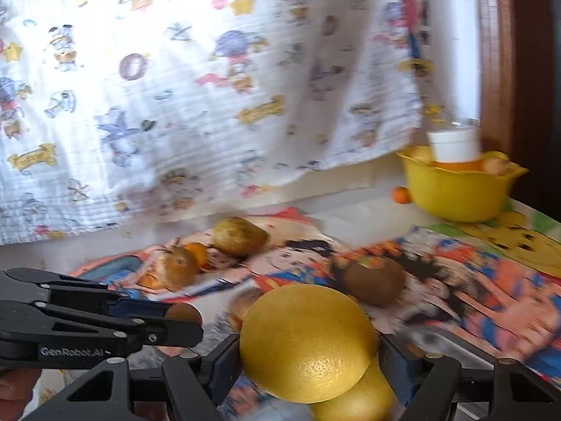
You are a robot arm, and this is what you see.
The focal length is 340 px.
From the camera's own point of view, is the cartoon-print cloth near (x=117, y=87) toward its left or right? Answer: left
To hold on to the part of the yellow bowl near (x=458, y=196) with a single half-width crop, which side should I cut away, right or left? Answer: left
